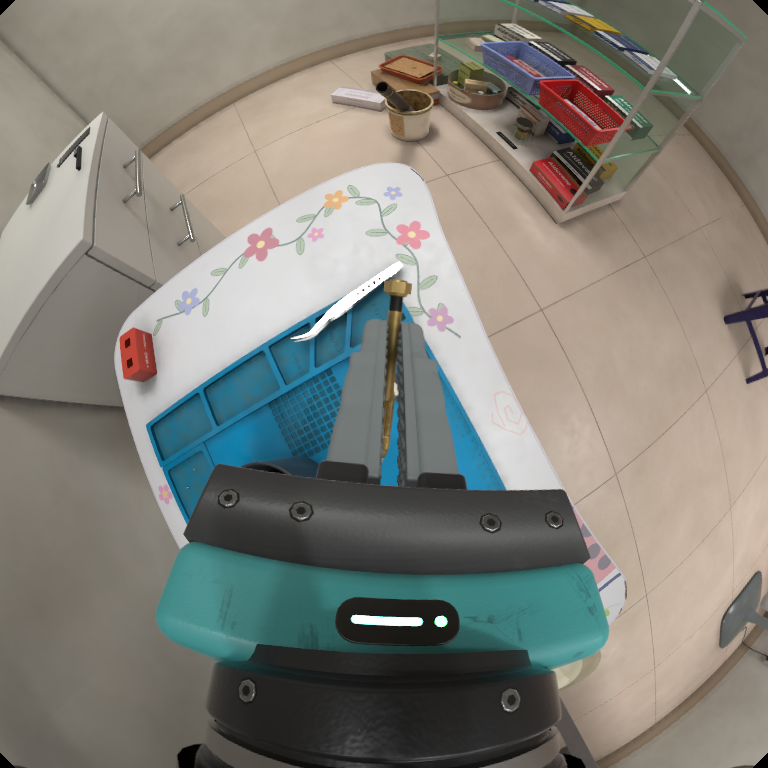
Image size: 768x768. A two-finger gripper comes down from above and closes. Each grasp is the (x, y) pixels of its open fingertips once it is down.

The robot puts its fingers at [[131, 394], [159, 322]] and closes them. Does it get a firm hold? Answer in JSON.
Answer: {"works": true}

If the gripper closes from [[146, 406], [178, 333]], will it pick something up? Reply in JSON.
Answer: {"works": false, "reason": "slips"}

